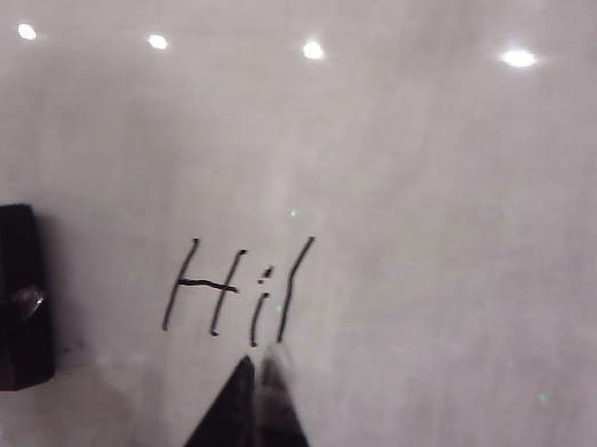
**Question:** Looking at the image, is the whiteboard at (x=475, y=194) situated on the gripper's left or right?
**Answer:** right

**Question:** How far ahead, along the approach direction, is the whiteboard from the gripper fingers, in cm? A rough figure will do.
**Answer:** 16

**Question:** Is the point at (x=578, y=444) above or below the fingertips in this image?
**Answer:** below

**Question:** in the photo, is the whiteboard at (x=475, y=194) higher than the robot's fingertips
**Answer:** yes

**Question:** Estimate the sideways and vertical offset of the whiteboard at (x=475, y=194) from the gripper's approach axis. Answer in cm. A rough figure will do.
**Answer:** 10 right; 4 down

